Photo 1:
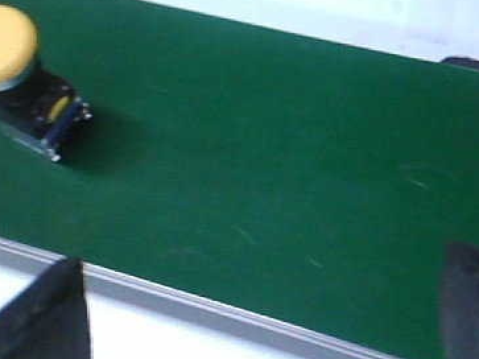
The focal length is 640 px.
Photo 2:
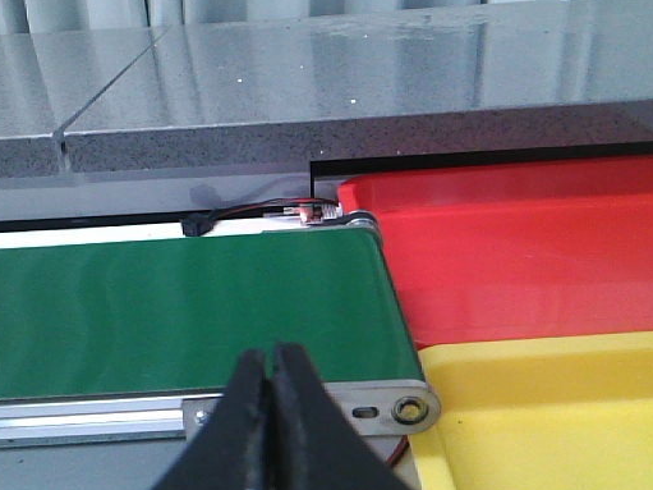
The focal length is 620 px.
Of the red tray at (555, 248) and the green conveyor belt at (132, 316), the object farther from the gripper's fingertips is the red tray.
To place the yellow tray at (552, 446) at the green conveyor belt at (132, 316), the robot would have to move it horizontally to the left in the image.
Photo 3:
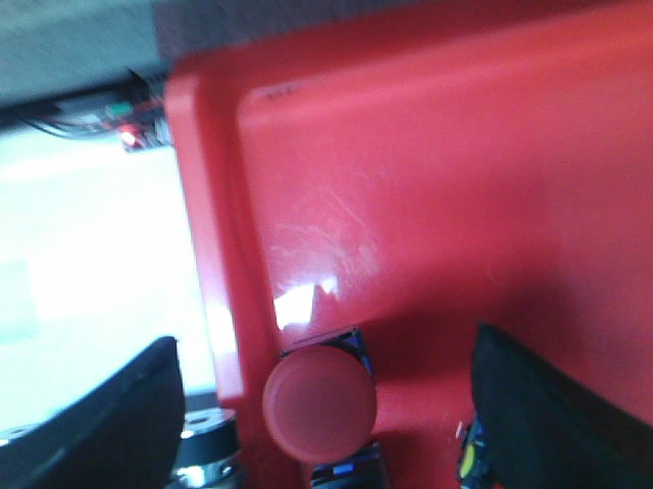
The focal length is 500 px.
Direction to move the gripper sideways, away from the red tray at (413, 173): left.
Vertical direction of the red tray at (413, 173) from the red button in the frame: up
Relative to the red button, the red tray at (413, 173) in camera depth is farther.
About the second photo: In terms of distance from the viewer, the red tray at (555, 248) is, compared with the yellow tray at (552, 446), farther.
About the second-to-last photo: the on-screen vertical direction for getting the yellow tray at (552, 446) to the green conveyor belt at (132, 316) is up
